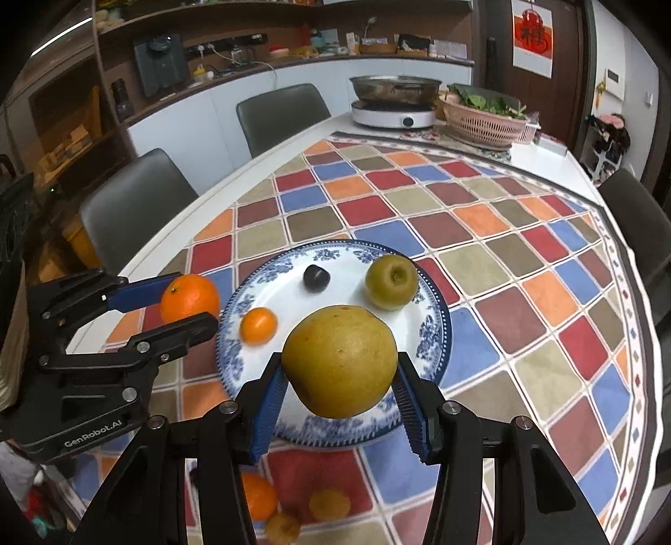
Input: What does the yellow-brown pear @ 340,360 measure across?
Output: about 5.1 centimeters
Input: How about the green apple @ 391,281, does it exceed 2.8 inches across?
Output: no
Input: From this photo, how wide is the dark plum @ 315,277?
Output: about 2.7 centimeters
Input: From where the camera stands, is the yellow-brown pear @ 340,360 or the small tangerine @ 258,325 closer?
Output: the yellow-brown pear
